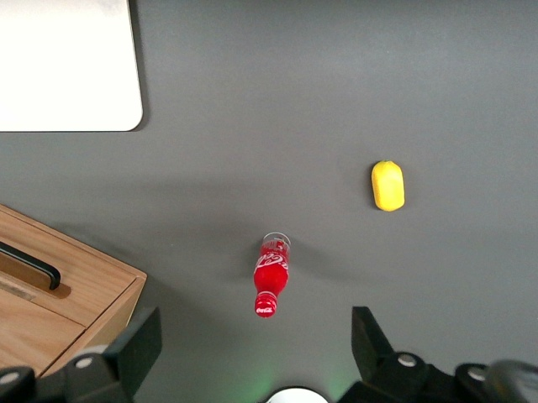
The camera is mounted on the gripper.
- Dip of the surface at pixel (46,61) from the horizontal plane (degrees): 0
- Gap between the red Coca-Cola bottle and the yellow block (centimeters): 15.5
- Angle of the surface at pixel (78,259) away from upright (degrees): 1
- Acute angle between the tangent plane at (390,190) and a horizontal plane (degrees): 7
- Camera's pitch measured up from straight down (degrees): 19
